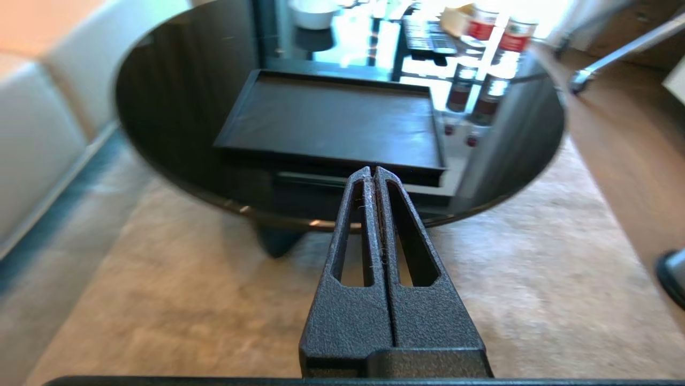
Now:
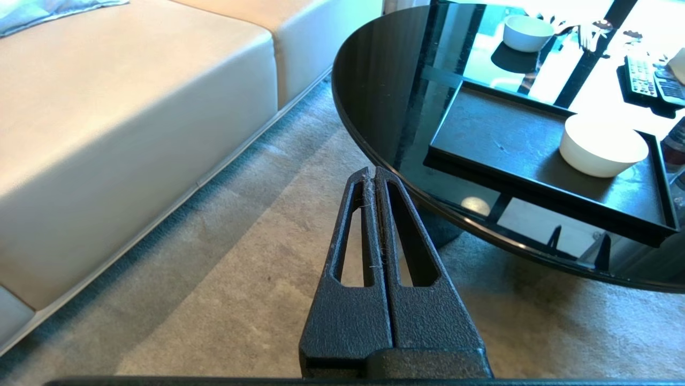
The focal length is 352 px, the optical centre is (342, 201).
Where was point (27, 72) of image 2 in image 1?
out of view
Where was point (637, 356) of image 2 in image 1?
[482, 273]
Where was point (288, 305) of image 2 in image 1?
[147, 355]
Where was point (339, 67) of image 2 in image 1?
[117, 85]
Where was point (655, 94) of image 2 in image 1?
[430, 48]
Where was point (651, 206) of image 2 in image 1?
[430, 152]
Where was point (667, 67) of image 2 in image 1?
[439, 22]
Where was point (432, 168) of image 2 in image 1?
[227, 171]
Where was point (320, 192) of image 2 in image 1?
[167, 219]
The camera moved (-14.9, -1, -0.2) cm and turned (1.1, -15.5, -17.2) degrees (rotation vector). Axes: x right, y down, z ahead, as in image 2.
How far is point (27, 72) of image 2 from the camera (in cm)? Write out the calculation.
In image 1: out of view, so can't triangulate
Depth ≈ 70.9 cm
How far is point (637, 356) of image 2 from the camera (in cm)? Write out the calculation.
In image 1: (482, 273)
Lens distortion: small
Corrected for the turn = (482, 273) rotated by (-1.1, 15.5, 17.2) degrees = (573, 352)
Shift in x = 573 − 637 = -64 px
Pixels from centre = 573 − 342 = 231 px
Depth = (focal length × move right − pixels from centre × move ahead) / shift = (352 × (-14.9) − 231 × (-0.2)) / (-64) = (-5244.8 − (-46.2)) / (-64) = -5198.6 / (-64) = 81.2 cm
